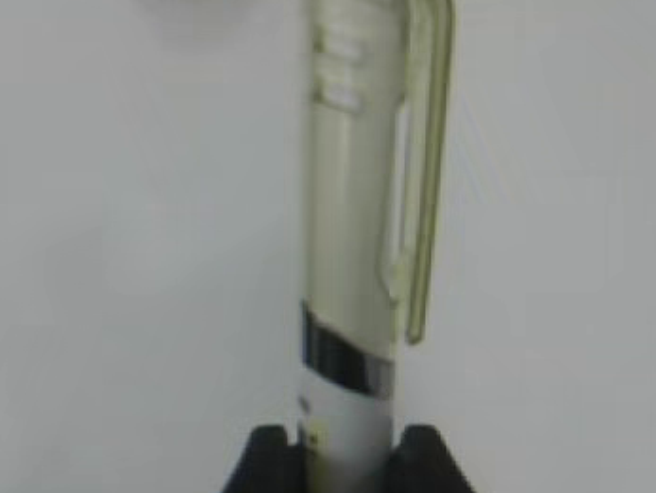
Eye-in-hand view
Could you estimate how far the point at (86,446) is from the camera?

29.1 cm

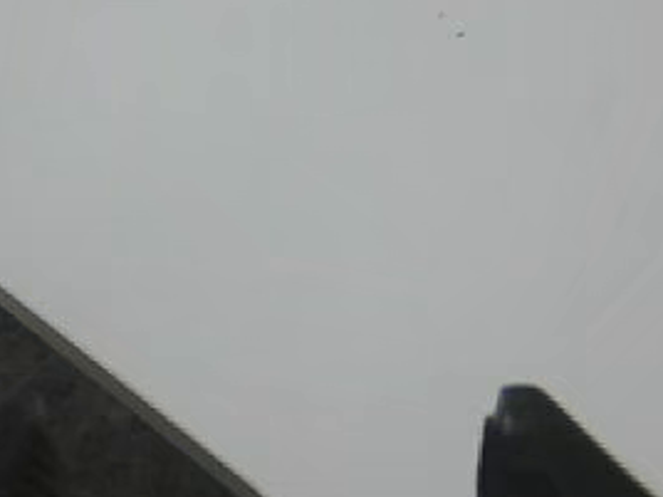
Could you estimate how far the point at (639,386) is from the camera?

37.9 cm

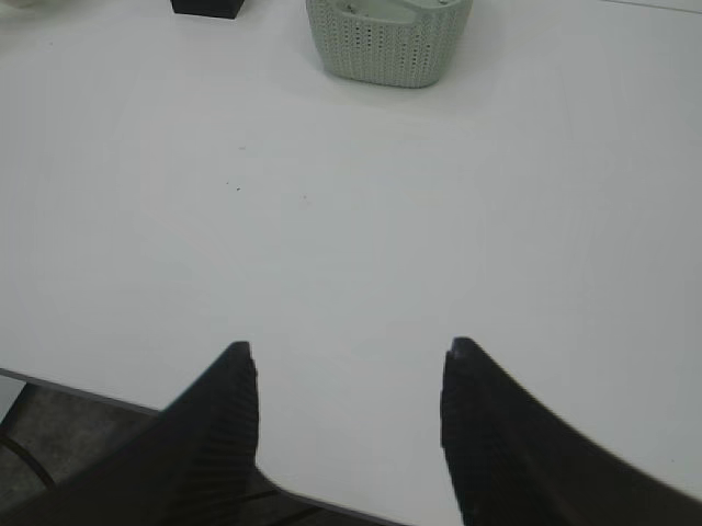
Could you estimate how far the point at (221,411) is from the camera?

8.8 cm

